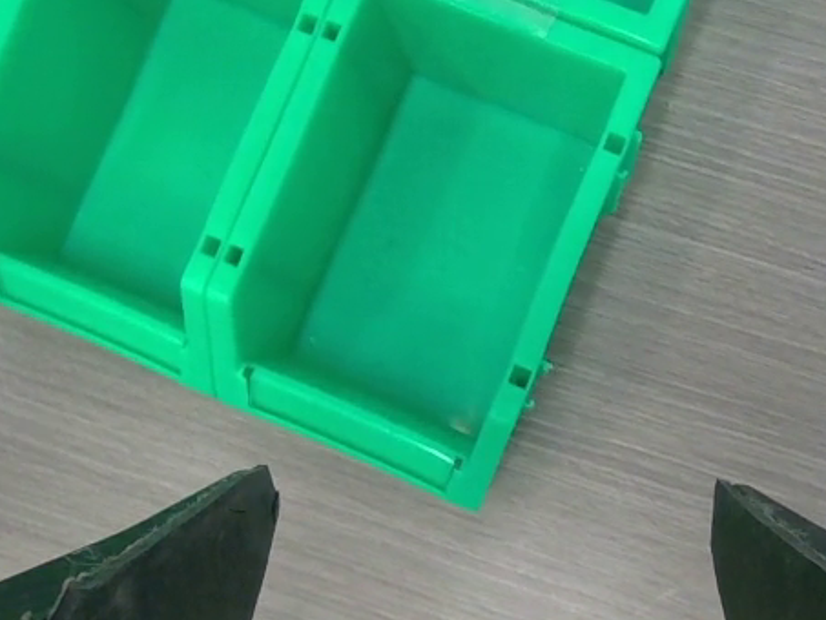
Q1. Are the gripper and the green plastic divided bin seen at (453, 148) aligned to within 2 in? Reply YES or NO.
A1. NO.

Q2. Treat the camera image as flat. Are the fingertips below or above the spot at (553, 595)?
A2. Above.

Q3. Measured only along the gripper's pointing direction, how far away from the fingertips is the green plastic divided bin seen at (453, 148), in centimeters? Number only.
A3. 24.0

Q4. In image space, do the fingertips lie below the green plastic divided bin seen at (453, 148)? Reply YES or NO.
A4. YES.

